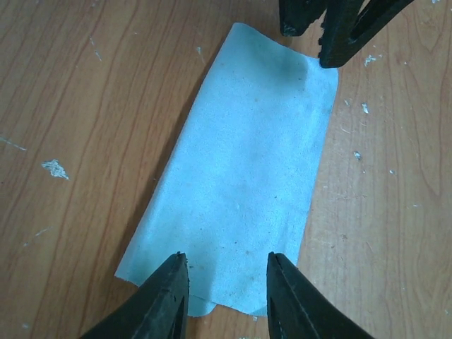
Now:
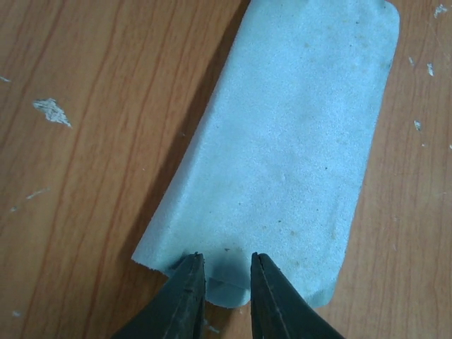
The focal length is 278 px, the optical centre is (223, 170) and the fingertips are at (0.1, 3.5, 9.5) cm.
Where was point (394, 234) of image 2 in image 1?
[342, 251]
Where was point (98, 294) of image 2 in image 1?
[87, 310]
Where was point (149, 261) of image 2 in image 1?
[128, 276]
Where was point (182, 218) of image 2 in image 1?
[152, 240]
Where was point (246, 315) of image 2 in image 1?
[210, 324]
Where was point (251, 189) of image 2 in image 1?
[210, 217]
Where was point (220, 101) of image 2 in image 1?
[180, 149]
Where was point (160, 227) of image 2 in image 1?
[135, 247]
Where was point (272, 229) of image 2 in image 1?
[230, 250]
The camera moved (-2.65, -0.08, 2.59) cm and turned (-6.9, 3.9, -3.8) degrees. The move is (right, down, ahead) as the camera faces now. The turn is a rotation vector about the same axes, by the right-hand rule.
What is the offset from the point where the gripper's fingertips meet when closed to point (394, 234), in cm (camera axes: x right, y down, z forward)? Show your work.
Same point in image 1: (342, 251)
Lens distortion: small
Without the rotation = (342, 251) rotated by (6.9, -3.9, 3.8) degrees = (313, 221)
Shift in x = 313 − 394 = -81 px
Pixels from centre = 313 − 223 = 90 px
Depth = (focal length × move right − pixels from centre × move ahead) ÷ shift = (278 × (-2.65) − 90 × 2.59) ÷ (-81) = (-736.7 − 233.1) ÷ (-81) = -969.8 ÷ (-81) = 12.0 cm
Right of the camera = (x − centre x) × depth ÷ focal length = (394 − 223) × 12.0 ÷ 278 = 7.4 cm
Down from the camera = (y − centre y) × depth ÷ focal length = (234 − 170) × 12.0 ÷ 278 = 2.8 cm
Offset = (right, down, depth) − fingertips = (7.4, 2.8, 12.0) − (0.1, 3.5, 9.5) = (7.3, -0.7, 2.5) cm
Between the fingers? no
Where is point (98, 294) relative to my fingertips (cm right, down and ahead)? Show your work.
Same point in image 1: (87, 310)
Lens distortion: small
Without the rotation = (87, 310) rotated by (6.9, -3.9, 3.8) degrees = (62, 265)
Shift in x = 62 − 98 = -36 px
Pixels from centre = 62 − 223 = -161 px
Depth = (focal length × move right − pixels from centre × move ahead) ÷ shift = (278 × (-2.65) − (-161) × 2.59) ÷ (-36) = (-736.7 − (-416.99)) ÷ (-36) = -319.71 ÷ (-36) = 8.9 cm
Right of the camera = (x − centre x) × depth ÷ focal length = (98 − 223) × 8.9 ÷ 278 = -4.0 cm
Down from the camera = (y − centre y) × depth ÷ focal length = (294 − 170) × 8.9 ÷ 278 = 4.0 cm
Offset = (right, down, depth) − fingertips = (-4.0, 4.0, 8.9) − (0.1, 3.5, 9.5) = (-4.1, 0.5, -0.6) cm
Between the fingers? maybe
